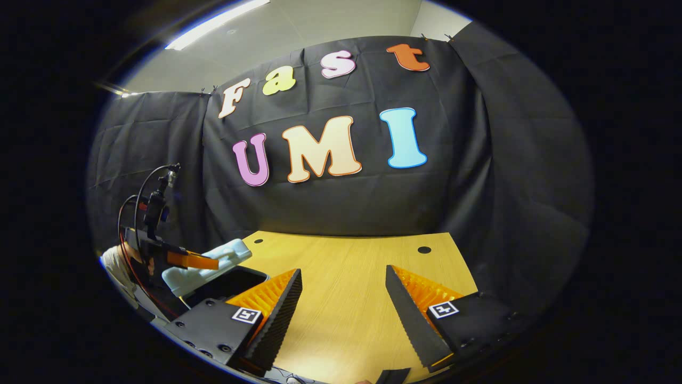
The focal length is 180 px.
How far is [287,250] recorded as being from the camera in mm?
748

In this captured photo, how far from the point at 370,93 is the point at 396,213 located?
67.7cm

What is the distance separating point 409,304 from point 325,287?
490 mm

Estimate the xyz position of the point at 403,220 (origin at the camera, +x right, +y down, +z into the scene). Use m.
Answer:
(0.303, 0.131, 0.781)

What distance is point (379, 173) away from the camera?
0.76m

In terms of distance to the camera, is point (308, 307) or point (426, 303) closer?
point (426, 303)

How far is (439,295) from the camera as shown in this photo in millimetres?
84

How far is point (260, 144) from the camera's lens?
0.81 m

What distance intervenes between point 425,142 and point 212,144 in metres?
1.34

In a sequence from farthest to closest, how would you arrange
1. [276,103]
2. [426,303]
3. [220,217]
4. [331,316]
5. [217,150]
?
[220,217], [217,150], [276,103], [331,316], [426,303]

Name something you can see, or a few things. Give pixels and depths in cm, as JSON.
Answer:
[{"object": "wooden table", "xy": [351, 277], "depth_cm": 52.7}]

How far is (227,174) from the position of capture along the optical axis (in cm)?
92.3

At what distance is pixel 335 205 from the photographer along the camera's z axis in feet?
2.74

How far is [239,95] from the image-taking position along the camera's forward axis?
2.675 feet

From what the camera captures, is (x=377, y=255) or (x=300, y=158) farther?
(x=300, y=158)

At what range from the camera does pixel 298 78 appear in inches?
28.70

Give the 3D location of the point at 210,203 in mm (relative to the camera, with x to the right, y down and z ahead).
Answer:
(-982, 62, 1013)

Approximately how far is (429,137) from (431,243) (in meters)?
0.54
